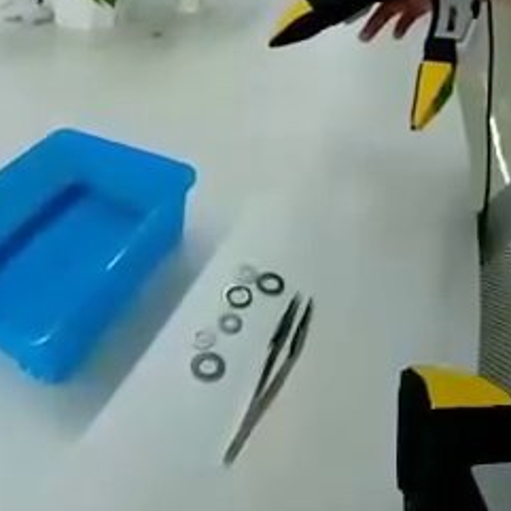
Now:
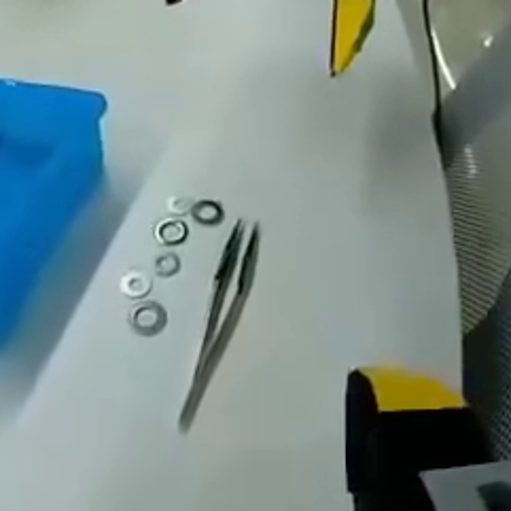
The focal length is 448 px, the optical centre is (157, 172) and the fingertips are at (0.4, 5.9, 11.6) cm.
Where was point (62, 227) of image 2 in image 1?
[142, 279]
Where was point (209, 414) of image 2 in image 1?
[251, 456]
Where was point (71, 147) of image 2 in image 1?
[158, 210]
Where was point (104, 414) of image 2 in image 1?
[160, 446]
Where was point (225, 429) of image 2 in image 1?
[268, 474]
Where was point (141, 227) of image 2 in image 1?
[210, 288]
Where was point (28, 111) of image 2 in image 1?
[121, 170]
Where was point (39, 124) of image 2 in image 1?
[130, 183]
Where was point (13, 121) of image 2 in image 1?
[105, 177]
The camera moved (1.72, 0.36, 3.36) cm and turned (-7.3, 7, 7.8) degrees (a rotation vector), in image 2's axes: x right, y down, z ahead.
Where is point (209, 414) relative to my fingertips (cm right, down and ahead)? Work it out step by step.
In image 1: (251, 456)
Lens distortion: too large to triangulate
Depth by eye ≈ 17.3 cm
Right of the camera ≈ 2.2 cm
Down from the camera ≈ 10.5 cm
Offset = (right, down, depth) − fingertips = (2.2, 10.5, 17.3) − (0.4, 5.9, 11.6) = (1.8, 4.6, 5.7) cm
Between the fingers? no
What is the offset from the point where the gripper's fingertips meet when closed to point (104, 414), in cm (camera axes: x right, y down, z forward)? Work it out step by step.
In image 1: (160, 446)
Lens distortion: too large to triangulate
Depth by eye ≈ 17.5 cm
Right of the camera ≈ -2.3 cm
Down from the camera ≈ 10.6 cm
Offset = (right, down, depth) − fingertips = (-2.3, 10.6, 17.5) − (0.4, 5.9, 11.6) = (-2.7, 4.7, 5.9) cm
Between the fingers? no
